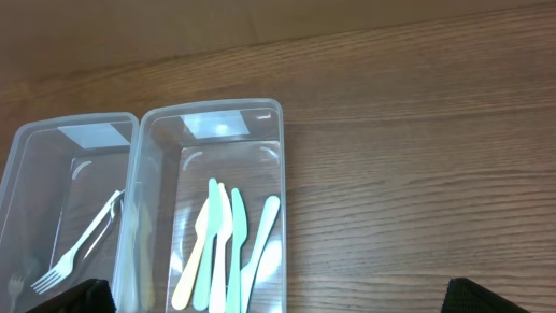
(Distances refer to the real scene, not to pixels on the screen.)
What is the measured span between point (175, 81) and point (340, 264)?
39.8 cm

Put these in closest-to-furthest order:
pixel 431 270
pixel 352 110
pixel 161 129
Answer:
pixel 431 270, pixel 161 129, pixel 352 110

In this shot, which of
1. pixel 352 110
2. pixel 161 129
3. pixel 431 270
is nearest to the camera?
pixel 431 270

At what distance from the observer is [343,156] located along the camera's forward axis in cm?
49.5

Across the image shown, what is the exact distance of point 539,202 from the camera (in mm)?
432

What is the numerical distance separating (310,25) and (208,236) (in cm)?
36.2

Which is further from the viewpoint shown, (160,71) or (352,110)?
(160,71)

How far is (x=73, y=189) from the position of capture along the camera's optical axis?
54.1 centimetres

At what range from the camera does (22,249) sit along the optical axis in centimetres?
46.0

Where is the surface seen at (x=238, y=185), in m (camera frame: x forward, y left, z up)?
(0.498, 0.057, -0.042)

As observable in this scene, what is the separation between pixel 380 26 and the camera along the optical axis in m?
0.572

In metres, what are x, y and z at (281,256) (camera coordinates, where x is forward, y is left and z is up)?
(0.450, -0.004, -0.130)

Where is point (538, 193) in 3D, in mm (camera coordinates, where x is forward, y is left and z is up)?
(437, -327, -46)

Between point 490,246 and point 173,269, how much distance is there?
1.329ft

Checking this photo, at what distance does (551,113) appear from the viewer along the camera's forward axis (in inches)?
18.69

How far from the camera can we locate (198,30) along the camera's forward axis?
0.562m

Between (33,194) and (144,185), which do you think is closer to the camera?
(144,185)

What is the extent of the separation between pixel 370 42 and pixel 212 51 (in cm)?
26.5

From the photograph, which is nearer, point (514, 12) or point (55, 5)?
point (55, 5)

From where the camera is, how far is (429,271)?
1.381ft

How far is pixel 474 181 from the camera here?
1.492 ft

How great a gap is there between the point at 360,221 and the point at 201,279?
222mm

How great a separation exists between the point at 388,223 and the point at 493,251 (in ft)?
0.407
